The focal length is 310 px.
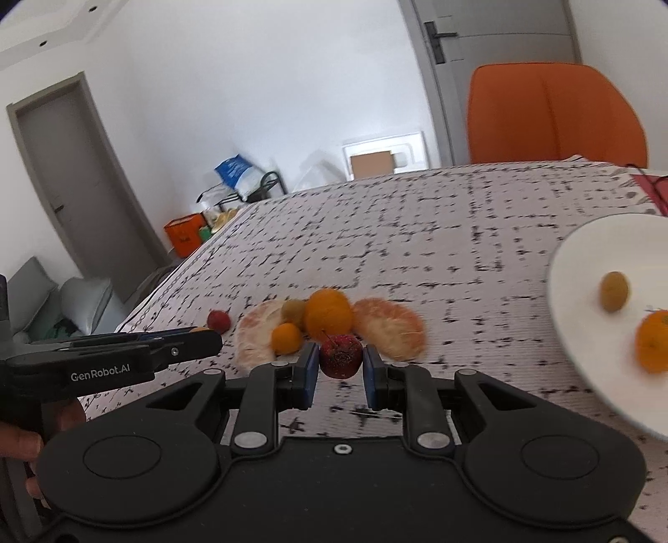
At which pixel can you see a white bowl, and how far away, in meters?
(584,267), 0.178 meters

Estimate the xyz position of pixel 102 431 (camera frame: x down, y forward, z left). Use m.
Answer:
(0.034, 0.047, 0.053)

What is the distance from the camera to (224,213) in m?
2.04

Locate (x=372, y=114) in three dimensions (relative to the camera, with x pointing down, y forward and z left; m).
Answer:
(-0.870, 1.521, -0.158)

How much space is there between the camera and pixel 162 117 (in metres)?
1.83

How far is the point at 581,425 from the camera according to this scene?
5.0 cm

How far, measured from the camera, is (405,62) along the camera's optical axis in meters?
1.28

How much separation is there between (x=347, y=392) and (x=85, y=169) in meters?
2.80

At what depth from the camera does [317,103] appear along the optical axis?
5.135ft

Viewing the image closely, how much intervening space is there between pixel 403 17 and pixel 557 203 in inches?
57.06

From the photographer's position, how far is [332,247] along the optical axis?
0.34 m

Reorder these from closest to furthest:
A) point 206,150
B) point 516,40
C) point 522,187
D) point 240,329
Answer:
point 240,329, point 522,187, point 516,40, point 206,150

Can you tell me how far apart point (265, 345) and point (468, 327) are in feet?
0.51

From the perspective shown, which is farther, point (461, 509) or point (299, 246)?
point (299, 246)

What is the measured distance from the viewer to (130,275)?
2258mm

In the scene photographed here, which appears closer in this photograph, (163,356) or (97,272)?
(163,356)

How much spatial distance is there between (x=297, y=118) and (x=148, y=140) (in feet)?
4.50

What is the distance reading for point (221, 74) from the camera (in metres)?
1.56
